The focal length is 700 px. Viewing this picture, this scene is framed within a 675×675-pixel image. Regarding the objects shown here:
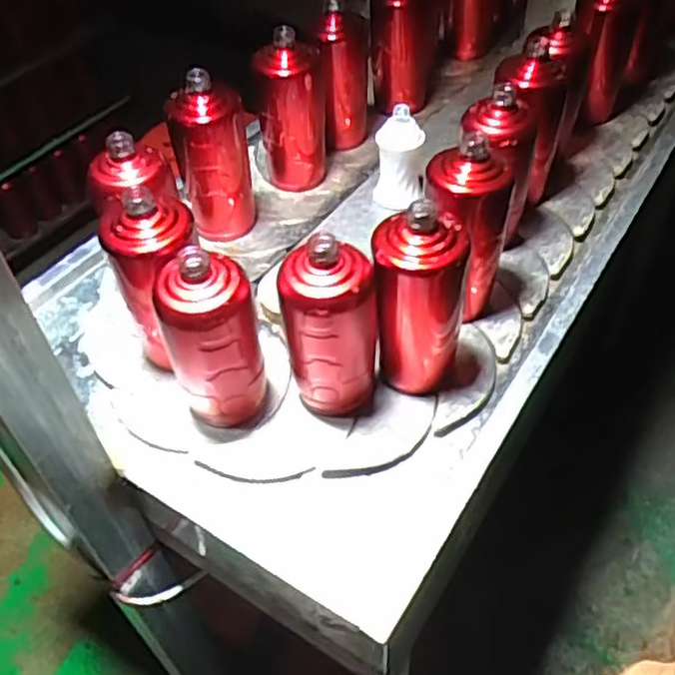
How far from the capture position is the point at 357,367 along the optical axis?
2.015 feet

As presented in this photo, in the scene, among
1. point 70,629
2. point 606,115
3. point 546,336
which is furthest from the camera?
point 70,629

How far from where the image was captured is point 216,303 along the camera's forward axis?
559 mm

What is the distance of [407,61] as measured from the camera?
106.2cm

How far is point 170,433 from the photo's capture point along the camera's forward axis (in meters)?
0.673

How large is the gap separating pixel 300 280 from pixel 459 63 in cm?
76.4

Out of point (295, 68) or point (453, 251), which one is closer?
point (453, 251)

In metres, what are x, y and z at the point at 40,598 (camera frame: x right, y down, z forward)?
(-0.545, 0.479, 1.278)

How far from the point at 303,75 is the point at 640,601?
3.440ft

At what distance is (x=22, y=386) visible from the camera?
19.47 inches

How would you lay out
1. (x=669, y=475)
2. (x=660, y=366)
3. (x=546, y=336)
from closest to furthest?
(x=546, y=336) → (x=669, y=475) → (x=660, y=366)

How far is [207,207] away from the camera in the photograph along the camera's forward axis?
85.2 centimetres

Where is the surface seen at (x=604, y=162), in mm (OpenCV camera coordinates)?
(364, -239, 950)

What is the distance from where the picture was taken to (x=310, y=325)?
1.855 ft

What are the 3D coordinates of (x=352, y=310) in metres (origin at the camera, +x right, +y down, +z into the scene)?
(0.012, -0.022, 0.560)

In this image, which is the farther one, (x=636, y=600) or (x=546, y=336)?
(x=636, y=600)

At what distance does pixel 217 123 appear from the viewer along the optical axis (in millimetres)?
760

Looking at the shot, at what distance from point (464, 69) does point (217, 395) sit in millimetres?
804

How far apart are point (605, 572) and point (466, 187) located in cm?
92.4

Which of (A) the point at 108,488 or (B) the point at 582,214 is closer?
(A) the point at 108,488

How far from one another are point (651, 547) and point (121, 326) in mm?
1068

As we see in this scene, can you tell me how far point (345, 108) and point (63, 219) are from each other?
1.312m

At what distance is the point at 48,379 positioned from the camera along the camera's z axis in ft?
1.657
